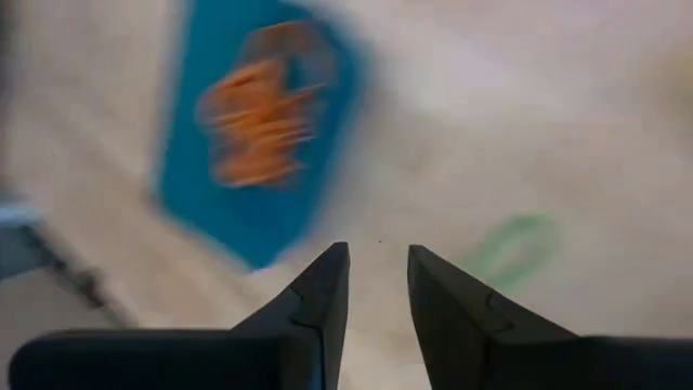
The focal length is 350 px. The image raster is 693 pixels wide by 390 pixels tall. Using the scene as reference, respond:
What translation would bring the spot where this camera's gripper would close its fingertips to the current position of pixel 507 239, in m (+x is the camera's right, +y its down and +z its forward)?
(0.098, 0.010, 0.130)

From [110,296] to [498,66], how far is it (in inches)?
20.34

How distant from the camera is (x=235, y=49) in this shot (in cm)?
28.1

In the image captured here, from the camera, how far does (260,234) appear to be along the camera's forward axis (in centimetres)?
30.7

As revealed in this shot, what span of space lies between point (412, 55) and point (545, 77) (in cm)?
8.5

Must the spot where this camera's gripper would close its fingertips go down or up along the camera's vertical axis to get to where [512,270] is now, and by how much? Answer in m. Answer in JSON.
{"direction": "down", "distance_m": 0.032}

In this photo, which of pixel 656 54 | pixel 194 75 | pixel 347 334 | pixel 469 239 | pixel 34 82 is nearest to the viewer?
pixel 656 54

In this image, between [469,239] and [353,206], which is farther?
[353,206]

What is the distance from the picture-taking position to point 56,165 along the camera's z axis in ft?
1.48

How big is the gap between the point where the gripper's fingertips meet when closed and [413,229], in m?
0.16

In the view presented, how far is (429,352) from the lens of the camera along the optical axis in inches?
3.41

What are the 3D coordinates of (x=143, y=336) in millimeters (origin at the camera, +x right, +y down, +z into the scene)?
(-21, 14, 35)

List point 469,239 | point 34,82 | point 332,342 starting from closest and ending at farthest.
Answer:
point 332,342, point 469,239, point 34,82

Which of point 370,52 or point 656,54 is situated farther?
point 370,52

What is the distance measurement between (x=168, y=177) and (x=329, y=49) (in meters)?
0.17

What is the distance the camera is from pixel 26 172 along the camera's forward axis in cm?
48.6

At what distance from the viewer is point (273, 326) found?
58 millimetres

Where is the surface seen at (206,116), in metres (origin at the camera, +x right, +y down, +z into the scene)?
(-0.118, -0.067, 0.292)

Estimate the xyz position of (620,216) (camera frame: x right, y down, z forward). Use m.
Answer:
(0.164, 0.011, 0.210)

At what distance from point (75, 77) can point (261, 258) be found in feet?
1.08

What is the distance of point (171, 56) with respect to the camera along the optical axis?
33.1 centimetres

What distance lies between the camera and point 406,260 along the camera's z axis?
10.78 inches

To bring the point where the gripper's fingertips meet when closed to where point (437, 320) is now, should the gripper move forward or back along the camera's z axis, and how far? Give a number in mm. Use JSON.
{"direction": "back", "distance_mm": 29}

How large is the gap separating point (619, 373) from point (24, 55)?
0.61 m

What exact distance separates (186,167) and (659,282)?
1.155 feet

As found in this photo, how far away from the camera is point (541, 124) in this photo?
0.22 meters
